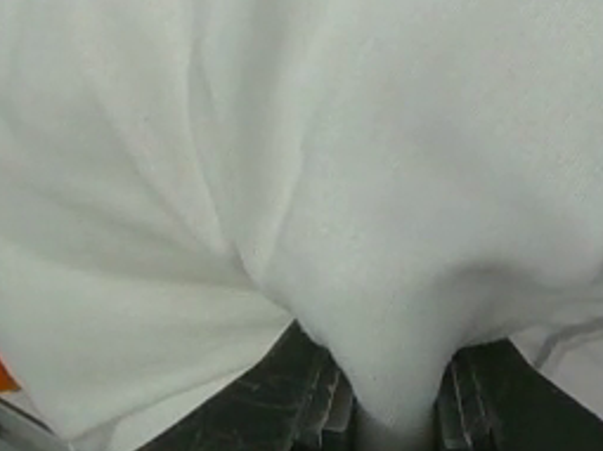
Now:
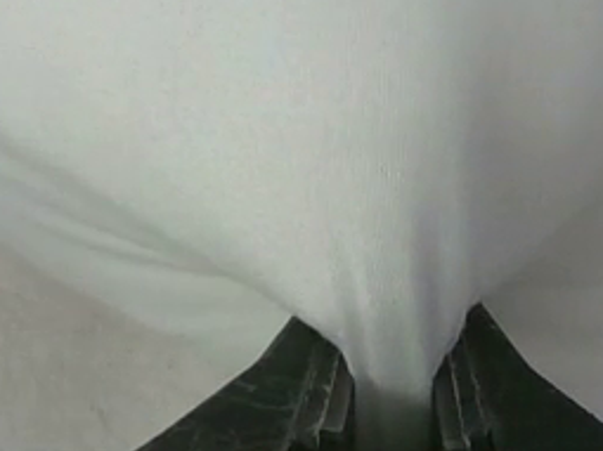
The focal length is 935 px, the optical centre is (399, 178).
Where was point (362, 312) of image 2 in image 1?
moved
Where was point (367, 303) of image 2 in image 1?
moved
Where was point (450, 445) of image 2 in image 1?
on the gripper
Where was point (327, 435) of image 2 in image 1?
on the gripper
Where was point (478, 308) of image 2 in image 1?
moved
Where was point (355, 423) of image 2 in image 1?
on the gripper
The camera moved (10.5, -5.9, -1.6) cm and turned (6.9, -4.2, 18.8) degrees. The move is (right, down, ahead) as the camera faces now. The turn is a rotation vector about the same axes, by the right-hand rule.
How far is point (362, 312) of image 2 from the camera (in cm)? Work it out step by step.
Match in image 1: it moved, so can't triangulate
Depth ≈ 11.5 cm
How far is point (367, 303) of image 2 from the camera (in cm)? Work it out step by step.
Match in image 1: it moved, so can't triangulate
Depth ≈ 11.4 cm
